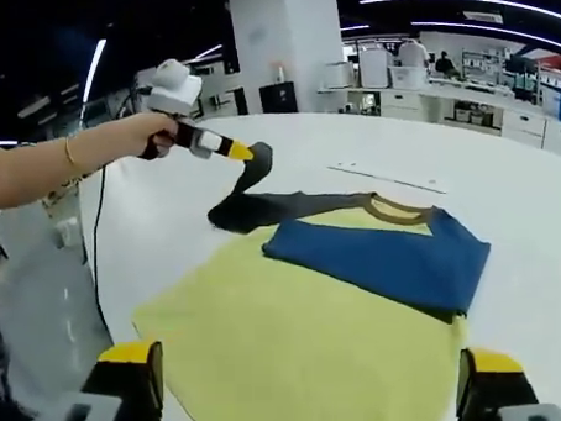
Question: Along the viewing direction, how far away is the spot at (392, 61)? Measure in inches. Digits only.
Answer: 82.3

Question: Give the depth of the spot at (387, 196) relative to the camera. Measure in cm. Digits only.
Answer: 45.9

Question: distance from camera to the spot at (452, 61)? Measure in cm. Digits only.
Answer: 461.3

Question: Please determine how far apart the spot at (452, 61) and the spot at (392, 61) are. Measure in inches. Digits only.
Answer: 180.2

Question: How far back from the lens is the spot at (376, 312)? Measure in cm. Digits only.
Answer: 25.4

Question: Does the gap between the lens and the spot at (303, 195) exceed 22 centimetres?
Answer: Yes.

